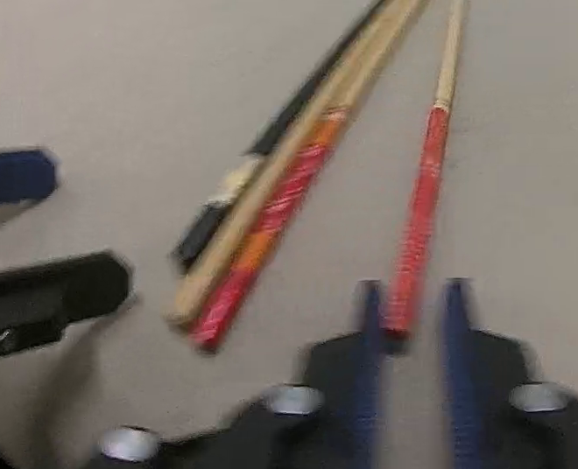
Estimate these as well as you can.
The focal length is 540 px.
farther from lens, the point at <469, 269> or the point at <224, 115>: the point at <224, 115>
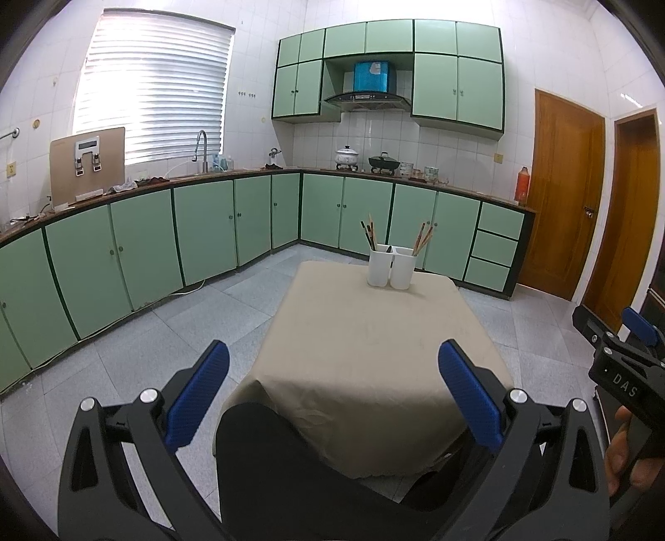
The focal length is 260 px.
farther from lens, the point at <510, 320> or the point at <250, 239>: the point at <250, 239>
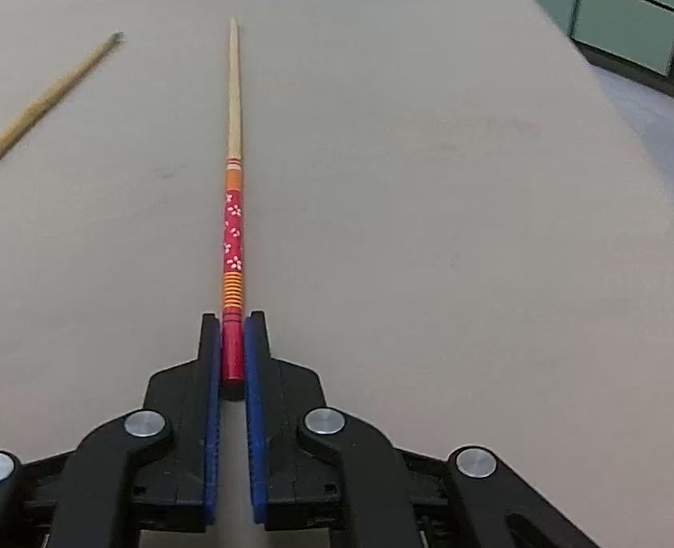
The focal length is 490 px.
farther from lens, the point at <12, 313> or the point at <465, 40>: the point at <465, 40>
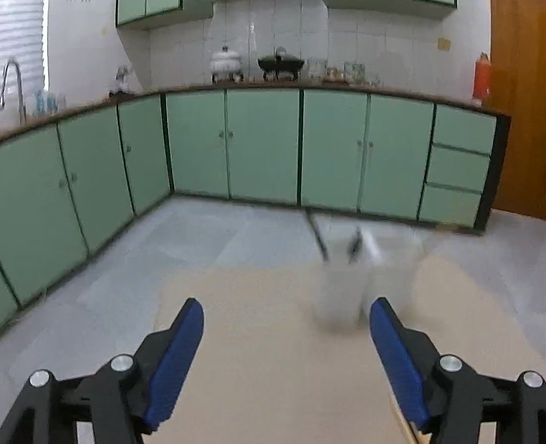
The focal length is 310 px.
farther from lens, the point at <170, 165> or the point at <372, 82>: the point at <170, 165>
